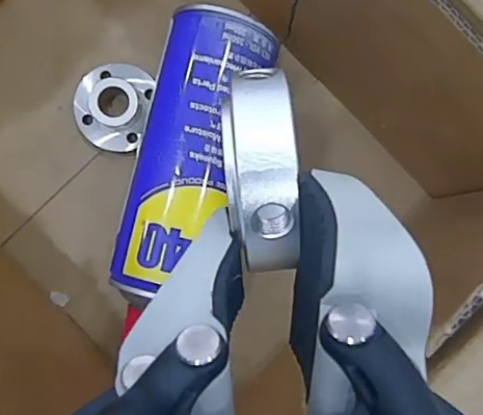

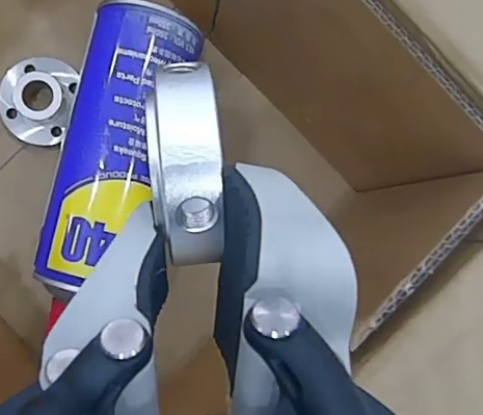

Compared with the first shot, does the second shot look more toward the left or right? right
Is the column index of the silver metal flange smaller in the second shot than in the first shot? yes
